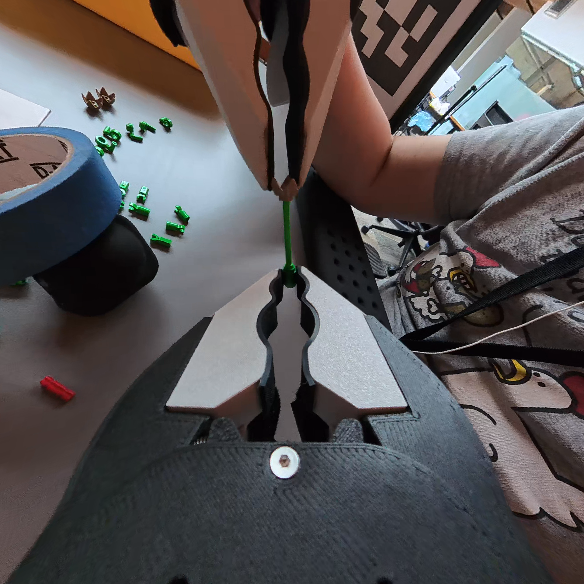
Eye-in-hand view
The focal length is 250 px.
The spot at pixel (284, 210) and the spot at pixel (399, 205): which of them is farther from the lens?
spot at pixel (399, 205)
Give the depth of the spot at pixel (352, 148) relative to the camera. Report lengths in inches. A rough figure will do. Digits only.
11
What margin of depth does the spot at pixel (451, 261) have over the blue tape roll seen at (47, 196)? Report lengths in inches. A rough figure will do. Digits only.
7
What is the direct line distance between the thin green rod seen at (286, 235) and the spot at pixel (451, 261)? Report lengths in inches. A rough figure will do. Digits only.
9
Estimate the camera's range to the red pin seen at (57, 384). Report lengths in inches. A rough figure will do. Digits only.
5
